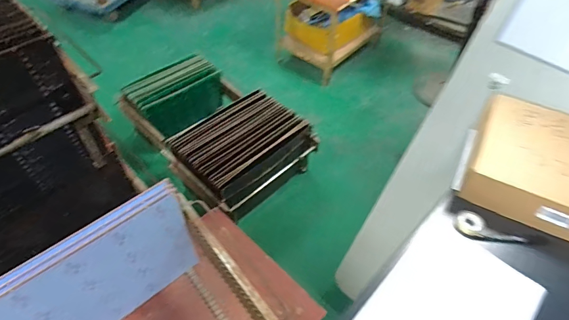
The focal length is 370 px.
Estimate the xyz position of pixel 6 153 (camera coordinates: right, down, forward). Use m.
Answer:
(-0.473, -0.012, 0.624)

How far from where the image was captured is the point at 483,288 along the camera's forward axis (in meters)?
0.648

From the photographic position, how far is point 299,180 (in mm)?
1806

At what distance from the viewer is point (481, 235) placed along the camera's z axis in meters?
0.688

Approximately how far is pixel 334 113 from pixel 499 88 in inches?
53.75

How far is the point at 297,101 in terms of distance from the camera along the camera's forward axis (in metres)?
2.269

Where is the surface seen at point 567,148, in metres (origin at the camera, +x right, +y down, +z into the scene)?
(0.553, -0.022, 0.717)

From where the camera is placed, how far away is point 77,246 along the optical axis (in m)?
0.639

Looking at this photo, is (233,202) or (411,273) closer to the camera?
(411,273)

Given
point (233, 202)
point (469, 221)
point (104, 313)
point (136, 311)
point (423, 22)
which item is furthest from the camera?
point (423, 22)

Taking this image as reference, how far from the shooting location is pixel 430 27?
258.5 centimetres

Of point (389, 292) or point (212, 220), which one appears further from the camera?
point (212, 220)

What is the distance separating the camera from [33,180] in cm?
72.0

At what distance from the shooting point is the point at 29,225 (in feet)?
2.640

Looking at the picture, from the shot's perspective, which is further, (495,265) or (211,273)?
(211,273)

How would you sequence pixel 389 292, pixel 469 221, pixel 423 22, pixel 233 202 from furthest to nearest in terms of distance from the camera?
1. pixel 423 22
2. pixel 233 202
3. pixel 469 221
4. pixel 389 292

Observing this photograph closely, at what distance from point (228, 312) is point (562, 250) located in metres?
0.718

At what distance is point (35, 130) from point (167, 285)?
1.599 feet

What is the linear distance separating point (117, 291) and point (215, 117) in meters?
0.916

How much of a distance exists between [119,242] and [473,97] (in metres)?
0.889

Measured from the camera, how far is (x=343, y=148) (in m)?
2.016

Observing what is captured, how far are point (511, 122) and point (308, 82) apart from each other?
163.2cm

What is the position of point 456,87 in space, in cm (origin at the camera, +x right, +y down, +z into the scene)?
(44.9, -19.0, 95.7)
